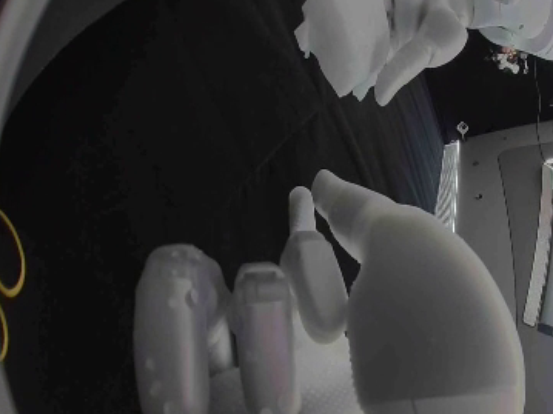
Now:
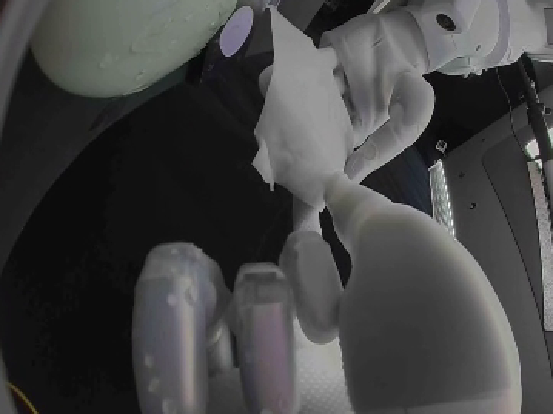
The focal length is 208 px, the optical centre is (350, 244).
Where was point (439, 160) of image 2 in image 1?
[457, 141]
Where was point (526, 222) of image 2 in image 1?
[526, 232]
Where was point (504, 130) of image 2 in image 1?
[528, 137]
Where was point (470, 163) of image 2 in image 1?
[486, 155]
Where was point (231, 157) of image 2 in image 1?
[256, 63]
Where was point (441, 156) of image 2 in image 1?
[460, 137]
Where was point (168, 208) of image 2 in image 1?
[185, 94]
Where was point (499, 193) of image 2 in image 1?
[508, 194]
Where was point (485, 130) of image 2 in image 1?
[509, 130]
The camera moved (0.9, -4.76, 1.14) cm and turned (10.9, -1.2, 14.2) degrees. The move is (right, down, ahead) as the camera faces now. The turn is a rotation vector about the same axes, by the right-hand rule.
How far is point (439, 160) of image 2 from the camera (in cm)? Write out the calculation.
Same point in image 1: (457, 141)
Lens distortion: too large to triangulate
Estimated depth ≈ 332.9 cm
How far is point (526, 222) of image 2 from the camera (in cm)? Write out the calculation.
Same point in image 1: (526, 232)
Lens distortion: too large to triangulate
Estimated depth ≈ 159.6 cm
